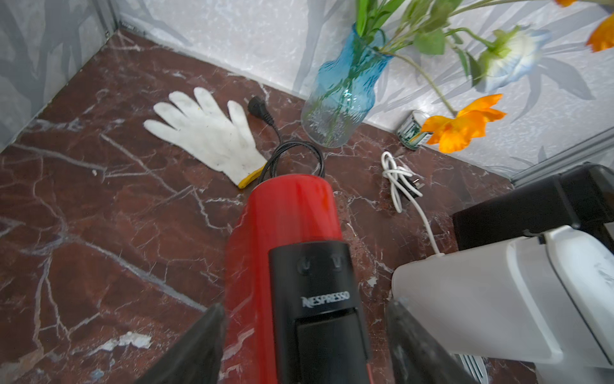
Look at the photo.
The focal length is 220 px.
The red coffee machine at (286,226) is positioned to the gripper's left.
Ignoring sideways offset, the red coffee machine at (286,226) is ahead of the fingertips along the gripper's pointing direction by 0.068 meters.
